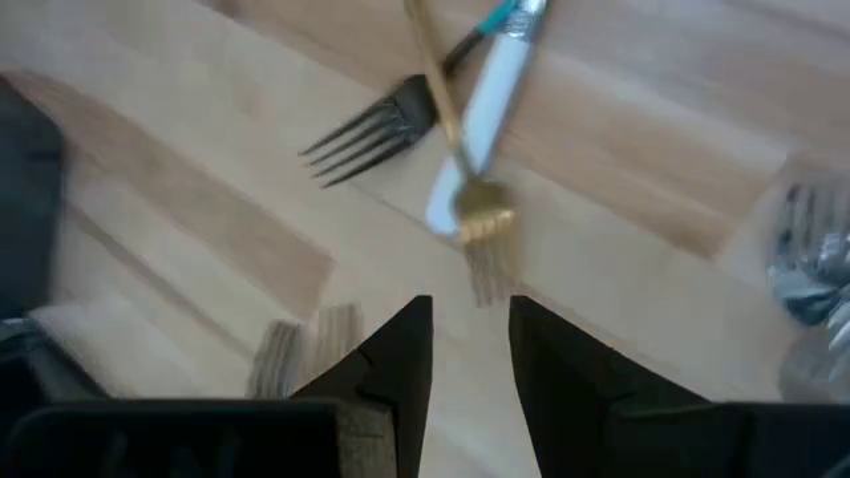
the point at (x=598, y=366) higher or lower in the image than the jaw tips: lower
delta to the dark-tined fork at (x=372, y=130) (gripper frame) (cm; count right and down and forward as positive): -3.9, -3.3, 11.3
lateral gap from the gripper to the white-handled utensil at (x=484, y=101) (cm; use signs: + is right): 0.9
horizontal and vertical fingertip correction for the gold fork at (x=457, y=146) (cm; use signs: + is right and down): -0.1, -2.9
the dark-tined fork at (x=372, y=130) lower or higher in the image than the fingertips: higher
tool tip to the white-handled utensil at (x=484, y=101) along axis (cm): 8.3
